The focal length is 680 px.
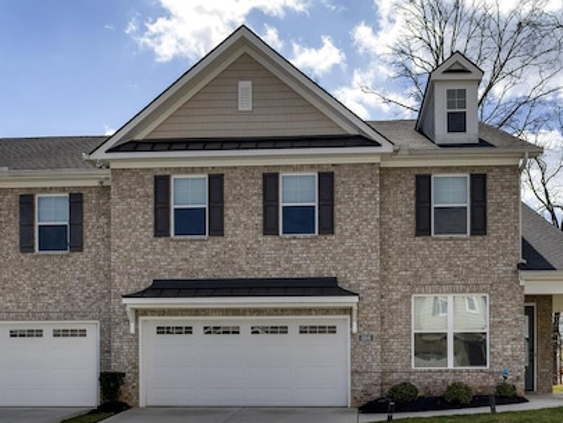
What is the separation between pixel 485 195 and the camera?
1553 centimetres

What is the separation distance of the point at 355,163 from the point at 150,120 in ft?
16.1

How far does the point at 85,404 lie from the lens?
16.4m

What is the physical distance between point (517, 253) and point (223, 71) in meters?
8.05

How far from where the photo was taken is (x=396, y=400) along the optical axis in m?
14.6

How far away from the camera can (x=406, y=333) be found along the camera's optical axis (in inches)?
608

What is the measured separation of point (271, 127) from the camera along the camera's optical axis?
1600 centimetres

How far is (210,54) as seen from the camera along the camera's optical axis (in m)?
15.8

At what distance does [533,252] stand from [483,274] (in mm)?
1764

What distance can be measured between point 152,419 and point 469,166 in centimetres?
896

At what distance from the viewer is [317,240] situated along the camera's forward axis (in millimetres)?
15497

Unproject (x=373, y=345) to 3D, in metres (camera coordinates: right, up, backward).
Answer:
(2.07, -3.03, -15.21)

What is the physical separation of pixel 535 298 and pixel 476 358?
336 centimetres

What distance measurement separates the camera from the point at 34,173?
54.7 feet

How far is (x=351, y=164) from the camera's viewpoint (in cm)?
1548

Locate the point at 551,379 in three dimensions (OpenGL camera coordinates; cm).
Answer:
(702, -436, -1729)

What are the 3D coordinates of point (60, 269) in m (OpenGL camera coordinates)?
(-5.34, -1.40, -16.70)

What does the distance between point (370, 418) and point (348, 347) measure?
2.04m
